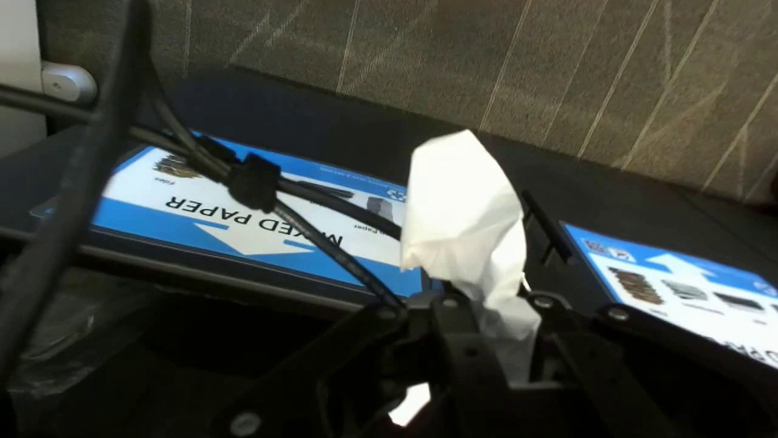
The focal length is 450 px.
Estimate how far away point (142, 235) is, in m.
0.323
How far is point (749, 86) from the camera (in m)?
0.885
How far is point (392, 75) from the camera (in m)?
0.878
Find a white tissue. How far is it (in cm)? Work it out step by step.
Pixel: (463, 241)
Edge pixels: (423, 267), (526, 250)
Size in the image = sqrt((526 - 423)**2 + (267 - 250)**2) = 104 px
Real size ~ 3.1 cm
Depth = focal length * real size / size in the image = 450 * 3.1 / 104 = 13.4 cm
